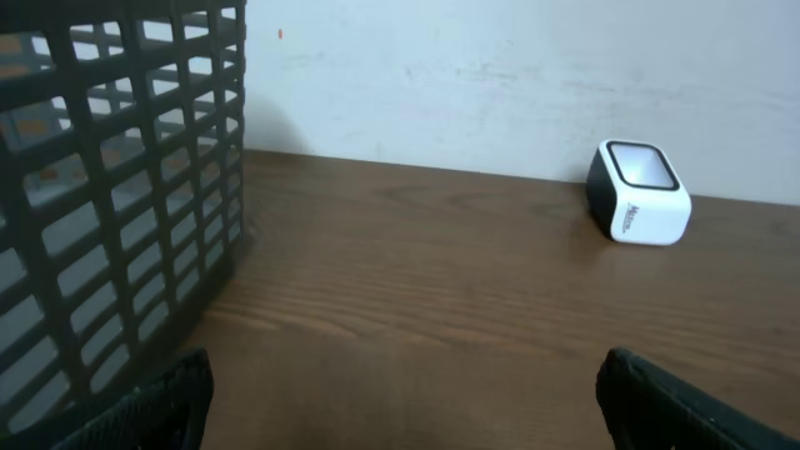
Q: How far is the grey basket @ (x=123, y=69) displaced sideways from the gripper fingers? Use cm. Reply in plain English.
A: Close to 12.4 centimeters to the left.
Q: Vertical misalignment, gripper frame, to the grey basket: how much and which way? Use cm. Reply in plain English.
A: You need 5.6 centimeters up.
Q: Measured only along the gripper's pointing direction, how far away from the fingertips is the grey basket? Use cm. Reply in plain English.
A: Estimated 12.0 centimeters.
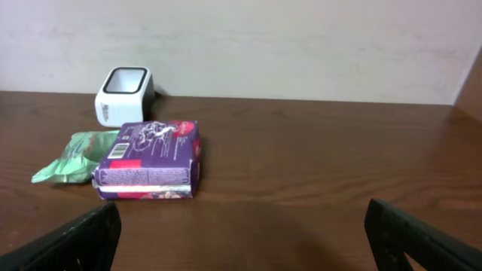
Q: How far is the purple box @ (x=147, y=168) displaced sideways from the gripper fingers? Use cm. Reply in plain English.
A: Close to 10.9 centimeters to the left.
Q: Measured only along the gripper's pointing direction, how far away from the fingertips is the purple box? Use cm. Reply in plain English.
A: Estimated 17.4 centimeters.
